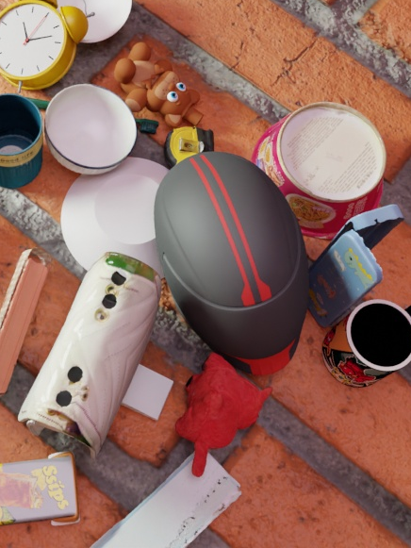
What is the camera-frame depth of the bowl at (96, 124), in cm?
109.5
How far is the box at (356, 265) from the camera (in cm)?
98.2
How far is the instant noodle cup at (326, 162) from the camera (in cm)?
110.3
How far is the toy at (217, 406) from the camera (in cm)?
96.1
